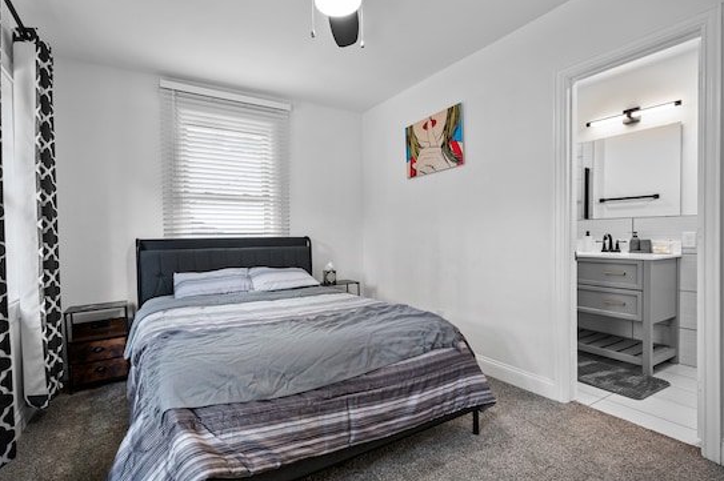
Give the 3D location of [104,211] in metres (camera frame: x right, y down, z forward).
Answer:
(-2.28, -0.26, 3.21)

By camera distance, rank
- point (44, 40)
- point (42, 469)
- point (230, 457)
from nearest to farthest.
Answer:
point (230, 457) < point (42, 469) < point (44, 40)

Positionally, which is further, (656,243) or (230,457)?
(656,243)

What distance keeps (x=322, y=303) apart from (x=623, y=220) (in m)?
3.16

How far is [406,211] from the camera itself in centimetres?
403

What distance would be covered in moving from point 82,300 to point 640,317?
4647 mm

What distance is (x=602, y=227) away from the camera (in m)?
4.01

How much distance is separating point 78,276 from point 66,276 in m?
0.08

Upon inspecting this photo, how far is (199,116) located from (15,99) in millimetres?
1505

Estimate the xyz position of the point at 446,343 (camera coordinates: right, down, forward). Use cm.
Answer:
(46, 57, 211)

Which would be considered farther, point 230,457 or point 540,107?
point 540,107

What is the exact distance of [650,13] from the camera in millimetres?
2164

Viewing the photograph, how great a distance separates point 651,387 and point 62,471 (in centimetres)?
383

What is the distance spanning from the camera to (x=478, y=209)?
3228 mm

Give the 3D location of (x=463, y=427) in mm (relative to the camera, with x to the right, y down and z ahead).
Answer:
(606, 1125, 2320)

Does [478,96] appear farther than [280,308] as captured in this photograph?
Yes

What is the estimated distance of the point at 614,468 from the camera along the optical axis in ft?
6.37

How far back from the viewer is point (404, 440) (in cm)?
218

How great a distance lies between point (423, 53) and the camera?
316 centimetres

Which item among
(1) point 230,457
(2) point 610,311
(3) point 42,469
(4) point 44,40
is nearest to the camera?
(1) point 230,457

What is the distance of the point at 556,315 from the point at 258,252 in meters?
2.68

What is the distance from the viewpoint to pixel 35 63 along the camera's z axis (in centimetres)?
230

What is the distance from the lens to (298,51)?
3018 mm
